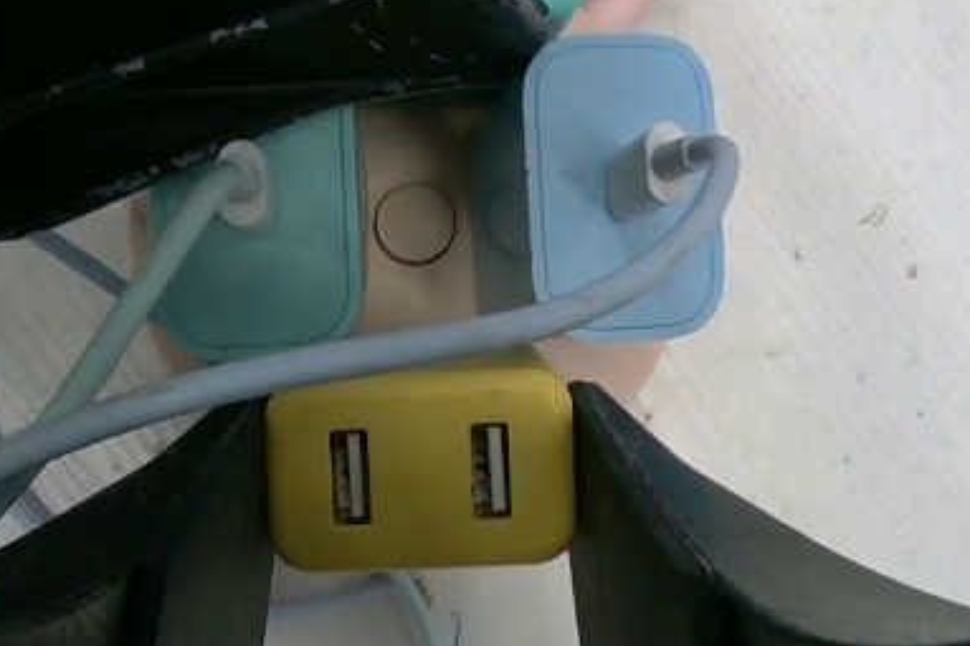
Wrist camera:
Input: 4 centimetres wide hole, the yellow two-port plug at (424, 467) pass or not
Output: yep
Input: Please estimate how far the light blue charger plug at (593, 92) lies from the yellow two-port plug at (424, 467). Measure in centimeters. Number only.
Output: 5.5
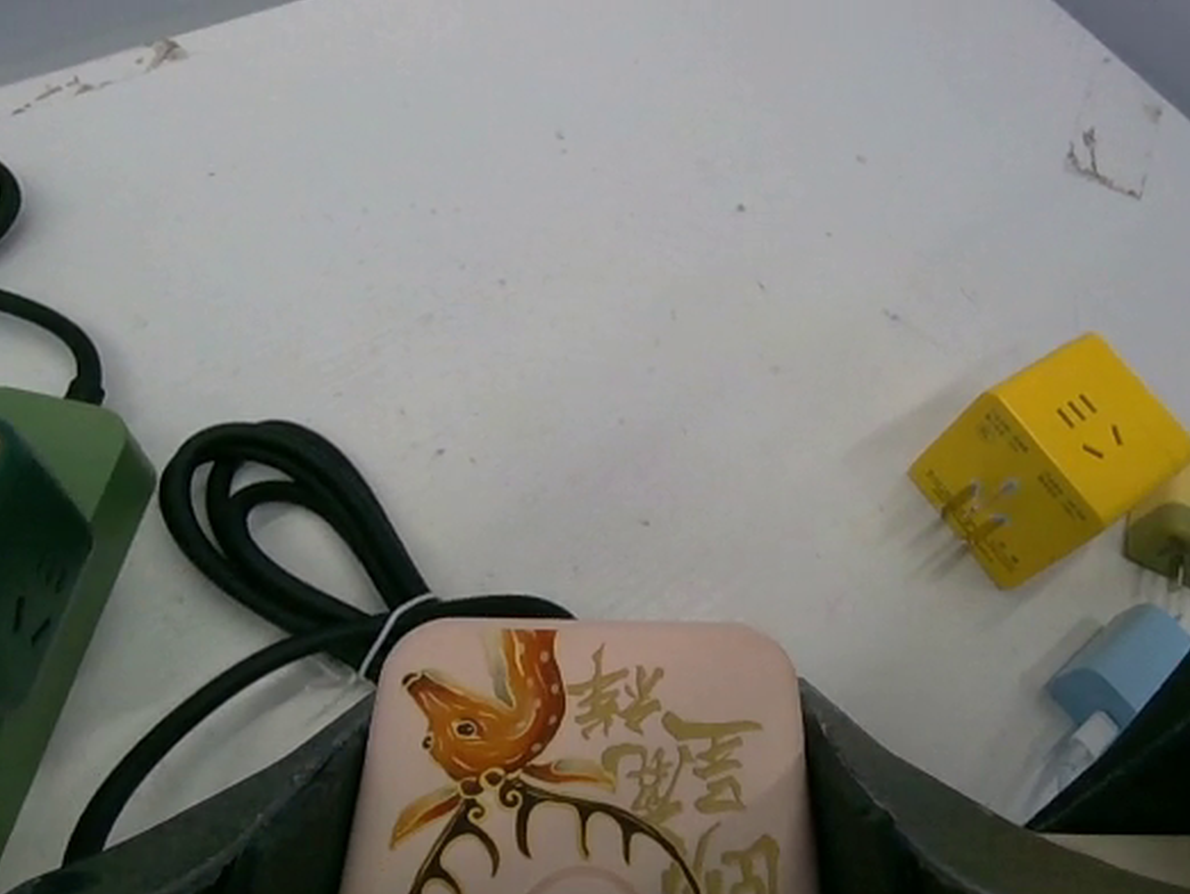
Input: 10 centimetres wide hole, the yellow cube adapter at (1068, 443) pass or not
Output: yep
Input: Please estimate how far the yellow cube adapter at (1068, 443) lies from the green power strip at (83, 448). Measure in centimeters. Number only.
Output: 29.9
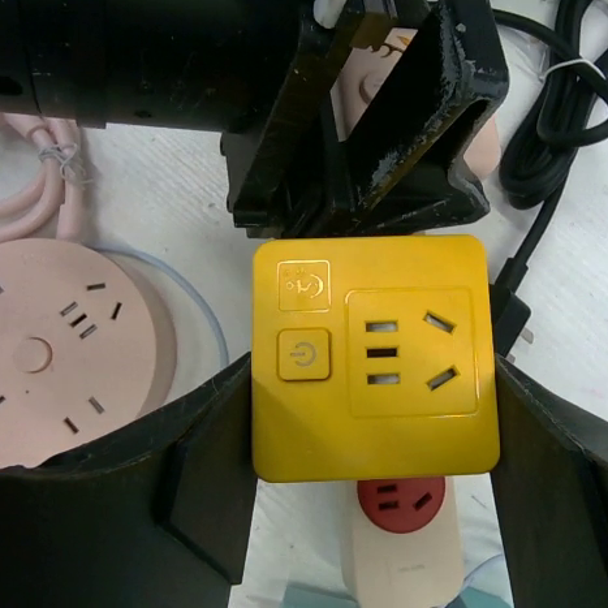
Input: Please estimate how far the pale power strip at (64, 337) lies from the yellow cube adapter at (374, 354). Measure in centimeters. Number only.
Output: 16.2
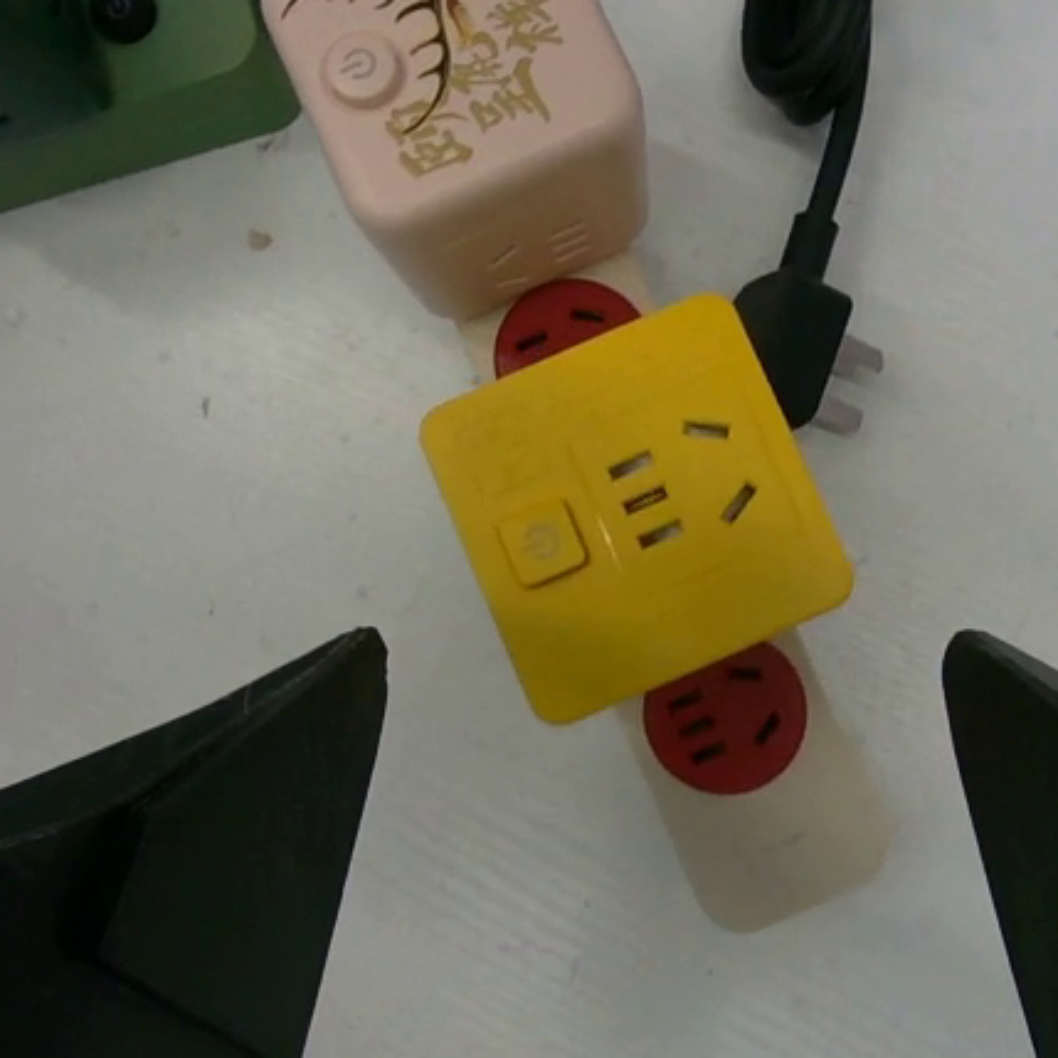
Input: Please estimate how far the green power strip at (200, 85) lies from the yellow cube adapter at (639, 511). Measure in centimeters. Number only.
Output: 17.0
